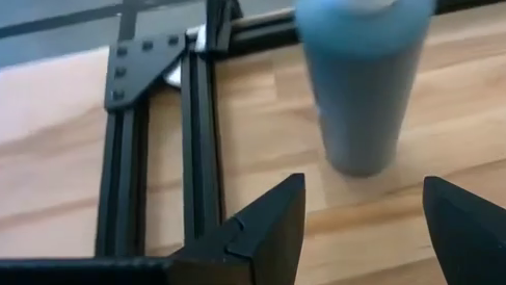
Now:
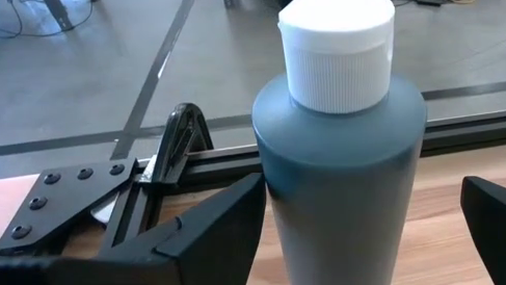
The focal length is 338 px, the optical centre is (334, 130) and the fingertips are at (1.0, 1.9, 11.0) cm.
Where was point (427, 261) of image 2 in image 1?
[436, 102]
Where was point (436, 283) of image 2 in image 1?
[440, 118]
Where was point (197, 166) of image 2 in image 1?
[240, 34]
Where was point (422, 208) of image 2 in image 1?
[436, 60]
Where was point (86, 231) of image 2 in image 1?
[161, 93]
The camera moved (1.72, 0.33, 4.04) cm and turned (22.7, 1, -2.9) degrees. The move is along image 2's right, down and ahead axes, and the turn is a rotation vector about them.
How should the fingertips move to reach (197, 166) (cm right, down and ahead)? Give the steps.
Match in image 1: (240, 34)
Lens distortion: small
Corrected for the turn = (240, 34) rotated by (-22.7, -1, 2.9) degrees = (238, 166)
Disparity in x = 238 − 197 = 41 px
Pixels from centre = 238 − 334 = -96 px
Depth = (focal length × move right − pixels from centre × move ahead) ÷ disparity = (338 × 1.72 − (-96) × 4.04) ÷ 41 = (581.36 − (-387.84)) ÷ 41 = 969.2 ÷ 41 = 23.6 cm
Right of the camera = (x − centre x) × depth ÷ focal length = (197 − 334) × 23.6 ÷ 338 = -9.6 cm
Down from the camera = (y − centre y) × depth ÷ focal length = (166 − 130) × 23.6 ÷ 338 = 2.5 cm
Offset = (right, down, depth) − fingertips = (-9.6, 2.5, 23.6) − (1.0, 1.9, 11.0) = (-10.6, 0.6, 12.6) cm
Is that point where the fingertips would close? no
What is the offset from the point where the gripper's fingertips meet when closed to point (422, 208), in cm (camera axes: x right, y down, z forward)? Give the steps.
Match in image 1: (436, 60)
Lens distortion: small
Corrected for the turn = (436, 60) rotated by (-22.7, -1, 2.9) degrees = (430, 201)
Disparity in x = 430 − 422 = 8 px, too small to triangulate
Depth by eye ≈ 22.8 cm
Right of the camera = (x − centre x) × depth ÷ focal length = (422 − 334) × 22.8 ÷ 338 = 5.9 cm
Down from the camera = (y − centre y) × depth ÷ focal length = (208 − 130) × 22.8 ÷ 338 = 5.3 cm
Offset = (right, down, depth) − fingertips = (5.9, 5.3, 22.8) − (1.0, 1.9, 11.0) = (4.9, 3.4, 11.8) cm
Is that point where the fingertips would close? no
